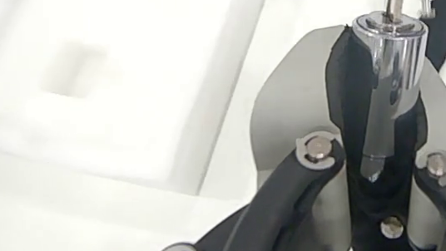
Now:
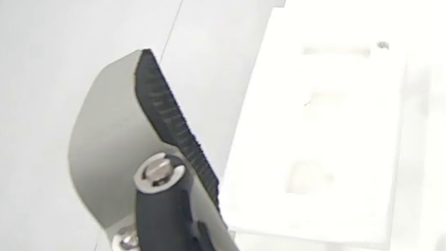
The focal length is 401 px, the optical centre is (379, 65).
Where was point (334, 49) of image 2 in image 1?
out of view
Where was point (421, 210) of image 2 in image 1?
hidden
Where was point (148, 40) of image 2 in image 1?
out of view
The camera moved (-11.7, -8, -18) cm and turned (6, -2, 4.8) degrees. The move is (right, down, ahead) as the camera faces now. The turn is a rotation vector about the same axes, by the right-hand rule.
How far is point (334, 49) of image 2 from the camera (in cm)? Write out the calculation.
Same point in image 1: out of view, so can't triangulate
Depth by eye ≈ 55.2 cm
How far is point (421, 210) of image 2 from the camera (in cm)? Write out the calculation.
Same point in image 1: hidden, so can't triangulate
Depth by eye ≈ 46.0 cm
